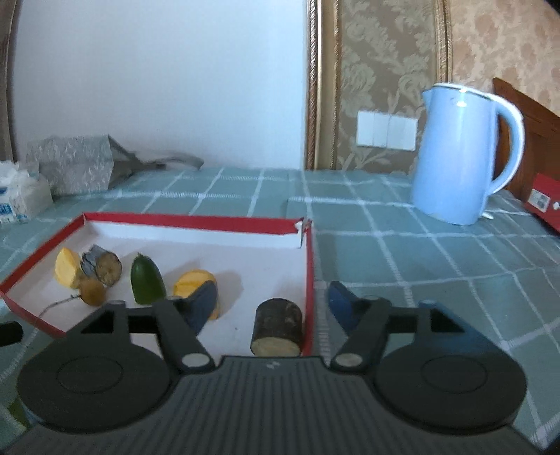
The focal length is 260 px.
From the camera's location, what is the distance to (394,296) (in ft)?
0.752

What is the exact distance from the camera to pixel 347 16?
477 mm

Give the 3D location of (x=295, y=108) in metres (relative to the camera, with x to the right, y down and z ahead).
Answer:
(0.063, -0.319, 0.678)

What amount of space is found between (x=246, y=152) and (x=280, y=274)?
0.551m

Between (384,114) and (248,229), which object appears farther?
(384,114)

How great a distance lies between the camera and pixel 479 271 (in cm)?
25.1

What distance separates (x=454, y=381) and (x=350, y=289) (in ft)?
0.677

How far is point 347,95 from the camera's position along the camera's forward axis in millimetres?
573

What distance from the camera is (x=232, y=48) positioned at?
603 millimetres

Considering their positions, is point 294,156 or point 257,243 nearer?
point 257,243

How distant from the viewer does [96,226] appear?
315mm

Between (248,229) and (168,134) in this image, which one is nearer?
(248,229)

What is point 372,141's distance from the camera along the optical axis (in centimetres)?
62.1

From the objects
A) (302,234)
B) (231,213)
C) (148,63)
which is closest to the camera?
(302,234)

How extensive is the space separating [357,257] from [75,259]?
320mm

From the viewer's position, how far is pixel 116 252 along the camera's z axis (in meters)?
0.281

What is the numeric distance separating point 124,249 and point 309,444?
0.318 m

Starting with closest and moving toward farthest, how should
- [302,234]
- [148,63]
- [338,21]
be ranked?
[302,234] → [338,21] → [148,63]

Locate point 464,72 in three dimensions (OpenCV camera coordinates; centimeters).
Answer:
(59.3, -46.5, 54.2)

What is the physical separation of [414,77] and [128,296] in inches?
29.71

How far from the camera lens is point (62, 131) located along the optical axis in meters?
0.691

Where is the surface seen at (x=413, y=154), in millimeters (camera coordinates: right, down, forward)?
(389, -188, 630)

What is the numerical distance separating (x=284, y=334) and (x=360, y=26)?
683mm
